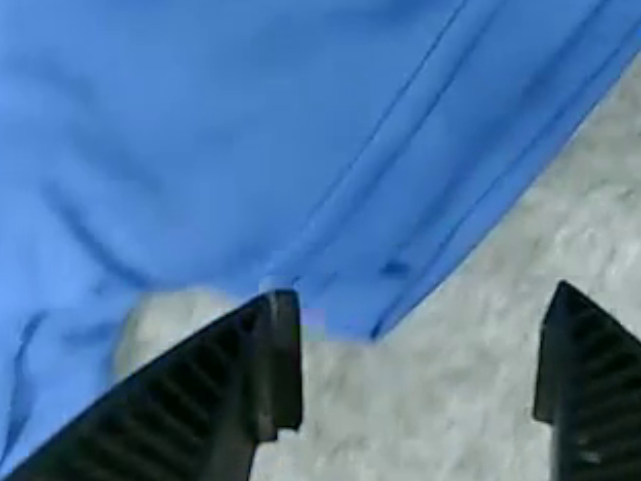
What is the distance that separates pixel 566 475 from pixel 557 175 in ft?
0.29

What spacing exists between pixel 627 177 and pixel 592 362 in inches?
2.78

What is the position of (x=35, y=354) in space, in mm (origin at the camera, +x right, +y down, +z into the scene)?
(-58, 23, 193)

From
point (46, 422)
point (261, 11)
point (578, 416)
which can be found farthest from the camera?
point (46, 422)

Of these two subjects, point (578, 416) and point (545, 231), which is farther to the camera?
point (545, 231)

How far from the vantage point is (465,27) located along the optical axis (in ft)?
0.55

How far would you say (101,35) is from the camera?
17.1 cm

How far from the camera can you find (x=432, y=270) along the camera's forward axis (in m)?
0.18

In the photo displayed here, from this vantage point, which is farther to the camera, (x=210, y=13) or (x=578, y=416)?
(x=210, y=13)

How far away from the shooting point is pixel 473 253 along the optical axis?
0.18m

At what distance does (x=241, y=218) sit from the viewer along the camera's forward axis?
0.18 metres

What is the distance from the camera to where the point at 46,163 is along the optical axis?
18.0cm

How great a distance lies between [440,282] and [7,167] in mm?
87

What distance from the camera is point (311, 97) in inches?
6.77

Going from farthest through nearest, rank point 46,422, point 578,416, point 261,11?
point 46,422
point 261,11
point 578,416

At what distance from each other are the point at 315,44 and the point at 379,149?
0.02m

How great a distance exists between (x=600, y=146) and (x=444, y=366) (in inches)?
2.08

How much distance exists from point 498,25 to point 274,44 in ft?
0.13

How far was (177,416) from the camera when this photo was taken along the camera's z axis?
0.354ft

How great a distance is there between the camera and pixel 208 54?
6.72 inches

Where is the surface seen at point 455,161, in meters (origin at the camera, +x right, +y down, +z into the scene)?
(0.025, -0.015, 0.174)

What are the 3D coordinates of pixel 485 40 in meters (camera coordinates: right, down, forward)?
(0.030, -0.036, 0.166)

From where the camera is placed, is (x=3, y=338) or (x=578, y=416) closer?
(x=578, y=416)
